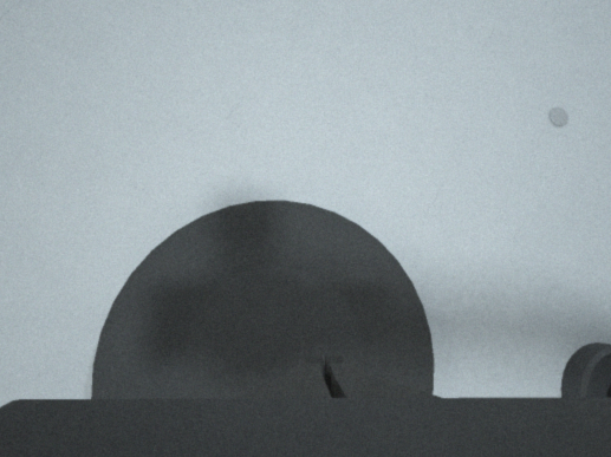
Looking at this photo, what's the depth of the coin @ (x=558, y=116) (cm)? Number only.
32
Point (x=209, y=219) and point (x=409, y=180): which of them is farther from the lens?
point (x=409, y=180)
What distance is the plate @ (x=260, y=307) from the camera at (cm)? Number only.
24
If I'm looking through this camera, how far away is point (x=443, y=12) (cm)? Number only.
33
In this image, which is closer: point (x=518, y=210) or point (x=179, y=320)?
point (x=179, y=320)
Is point (x=283, y=131) or point (x=176, y=347) the nearer one?
point (x=176, y=347)
Using depth, how far is the coin @ (x=558, y=116) from the plate @ (x=260, y=307) (cm)? Number only.
36
